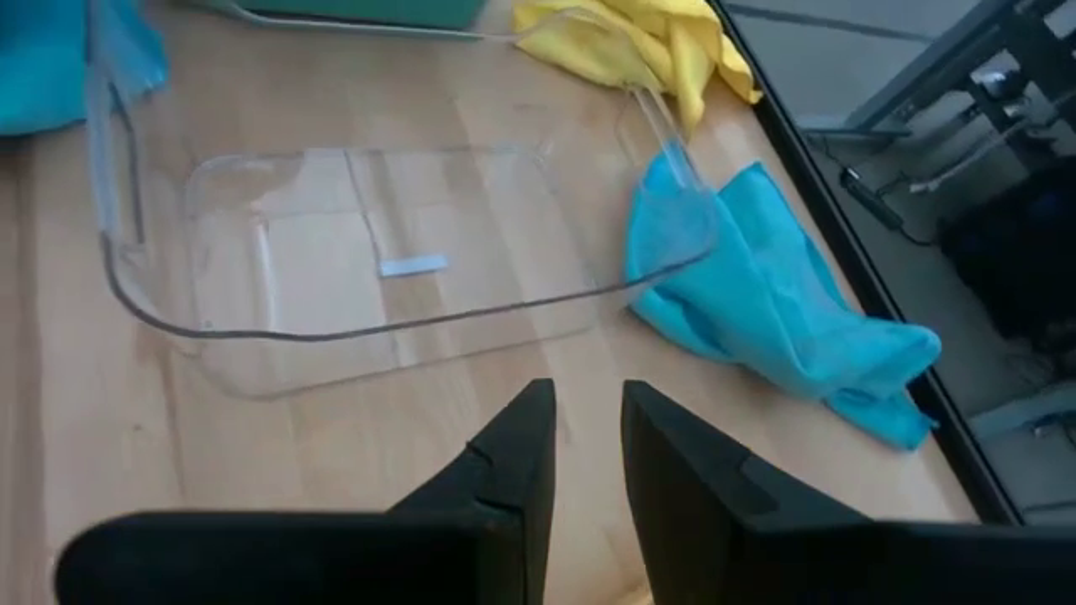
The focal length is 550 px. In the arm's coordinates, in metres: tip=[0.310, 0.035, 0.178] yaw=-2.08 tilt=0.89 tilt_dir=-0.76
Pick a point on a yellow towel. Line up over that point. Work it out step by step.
Yellow towel: at (669, 27)
Going straight down, the gripper lands at: (449, 513)
Offset right in the picture: about 0.137 m
Offset up in the picture: about 0.362 m
Picture right, in the arm's axes = (cos(yaw), sin(yaw)) = (cos(-2.08), sin(-2.08)) = (-0.487, -0.873)
Picture up, in the arm's axes = (-sin(yaw), cos(yaw)) = (0.873, -0.487)
Move = offset right * picture right + offset up * picture up = 0.137 * (-0.487, -0.873) + 0.362 * (0.873, -0.487) = (0.249, -0.296) m
Target = tip + move = (0.310, 0.035) + (0.249, -0.296) = (0.559, -0.261) m
Distance to move = sqrt(0.249^2 + (-0.296)^2) = 0.387 m
Lined up before moving (within 0.02 m)? 0.387 >= 0.02, so no
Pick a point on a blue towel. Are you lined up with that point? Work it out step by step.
Blue towel: at (752, 310)
Going straight down, the gripper lands at: (449, 513)
Offset right in the picture: about 0.172 m
Offset up in the picture: about 0.121 m
Picture right, in the arm's axes = (cos(yaw), sin(yaw)) = (cos(-2.08), sin(-2.08)) = (-0.487, -0.873)
Picture up, in the arm's axes = (-sin(yaw), cos(yaw)) = (0.873, -0.487)
Move = offset right * picture right + offset up * picture up = 0.172 * (-0.487, -0.873) + 0.121 * (0.873, -0.487) = (0.022, -0.209) m
Target = tip + move = (0.310, 0.035) + (0.022, -0.209) = (0.332, -0.174) m
Distance to move = sqrt(0.022^2 + (-0.209)^2) = 0.210 m
Lined up (within 0.02 m)? 0.210 >= 0.02, so no
